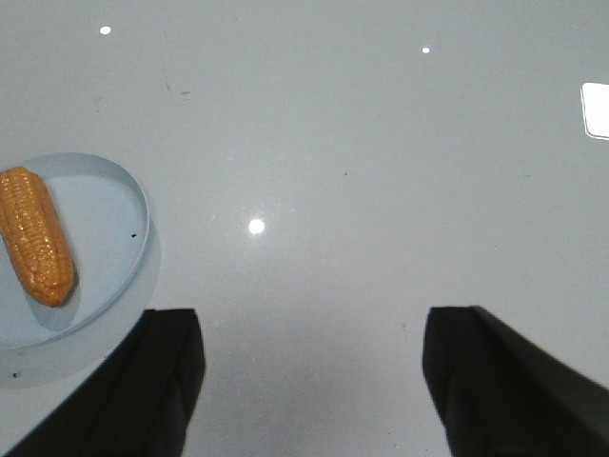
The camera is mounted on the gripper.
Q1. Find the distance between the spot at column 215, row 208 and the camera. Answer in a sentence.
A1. I'd say 419 millimeters.

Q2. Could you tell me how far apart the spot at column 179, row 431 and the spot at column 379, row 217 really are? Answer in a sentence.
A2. The distance is about 332 millimeters.

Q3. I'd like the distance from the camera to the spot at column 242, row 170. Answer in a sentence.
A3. That's 441 millimeters.

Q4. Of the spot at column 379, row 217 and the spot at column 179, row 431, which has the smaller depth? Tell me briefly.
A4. Looks like the spot at column 179, row 431.

